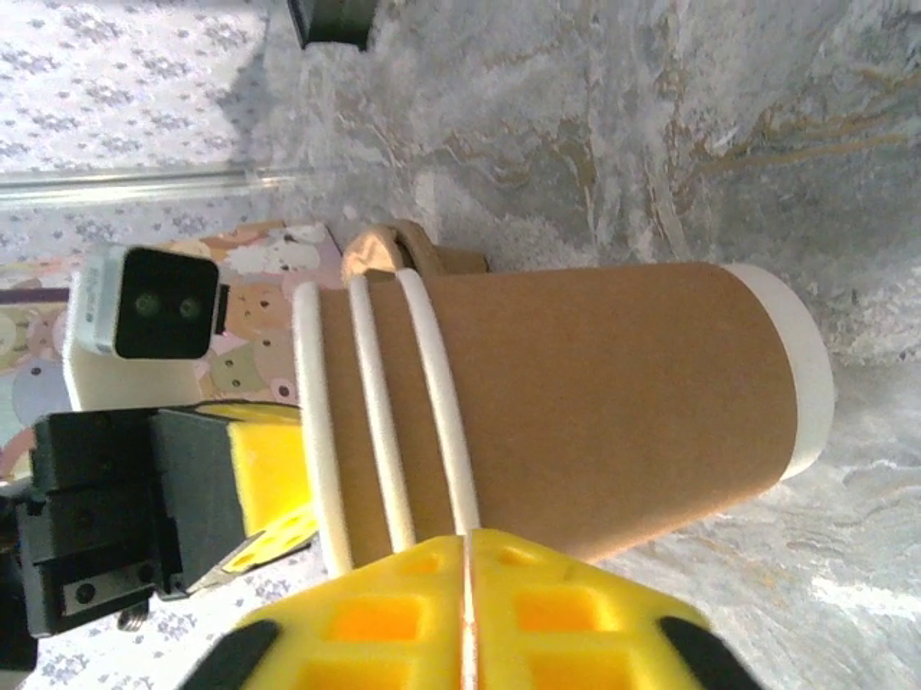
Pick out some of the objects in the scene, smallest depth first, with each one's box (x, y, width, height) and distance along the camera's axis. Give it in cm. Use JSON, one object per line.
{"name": "brown cylindrical container", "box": [321, 264, 511, 302], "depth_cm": 11.2}
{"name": "black plastic part", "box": [153, 408, 93, 181], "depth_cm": 17.7}
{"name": "black plastic part", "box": [16, 410, 154, 227], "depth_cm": 17.9}
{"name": "brown tape roll", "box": [341, 220, 147, 63], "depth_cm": 28.2}

